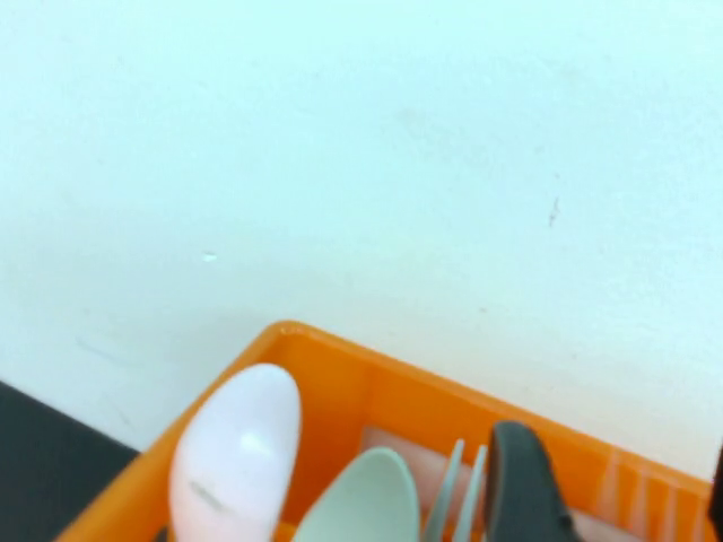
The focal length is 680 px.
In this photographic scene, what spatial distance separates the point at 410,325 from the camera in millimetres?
283

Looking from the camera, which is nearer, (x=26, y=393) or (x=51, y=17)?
(x=51, y=17)

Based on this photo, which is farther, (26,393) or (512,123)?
(26,393)

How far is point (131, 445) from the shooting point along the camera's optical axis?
32.8 cm

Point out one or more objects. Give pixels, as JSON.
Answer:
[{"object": "grey-green fork", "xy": [467, 507]}]

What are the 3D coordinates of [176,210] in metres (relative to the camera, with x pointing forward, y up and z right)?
(0.295, 0.032, -0.078)

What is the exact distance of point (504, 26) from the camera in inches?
8.77

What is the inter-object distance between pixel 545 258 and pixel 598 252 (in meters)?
0.018

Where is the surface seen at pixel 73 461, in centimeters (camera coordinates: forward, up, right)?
(31.4, -8.0, -13.0)

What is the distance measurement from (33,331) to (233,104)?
0.180 meters

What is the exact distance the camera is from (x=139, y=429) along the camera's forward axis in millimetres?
337

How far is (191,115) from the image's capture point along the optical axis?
272mm

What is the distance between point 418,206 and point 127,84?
0.126 meters

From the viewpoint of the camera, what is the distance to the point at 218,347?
1.066ft

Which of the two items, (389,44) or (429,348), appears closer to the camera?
(389,44)

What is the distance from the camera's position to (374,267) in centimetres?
27.7

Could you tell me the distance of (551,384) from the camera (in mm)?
274
